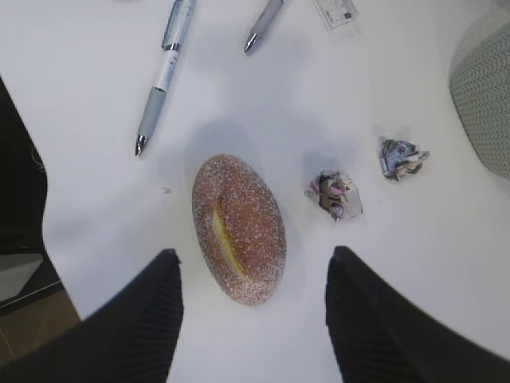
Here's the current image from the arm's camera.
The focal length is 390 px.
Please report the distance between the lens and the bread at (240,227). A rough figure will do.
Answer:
Around 26 cm.
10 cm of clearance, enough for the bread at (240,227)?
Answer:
Yes.
